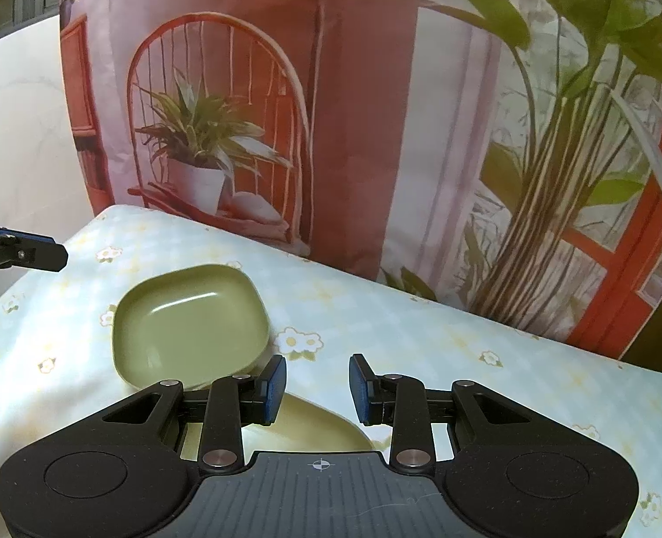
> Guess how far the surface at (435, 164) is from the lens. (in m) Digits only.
0.338
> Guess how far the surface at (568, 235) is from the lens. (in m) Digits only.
0.294
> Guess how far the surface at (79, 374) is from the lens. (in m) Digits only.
0.239
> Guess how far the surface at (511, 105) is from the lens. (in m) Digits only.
0.261
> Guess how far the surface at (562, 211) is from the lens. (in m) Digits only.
0.286
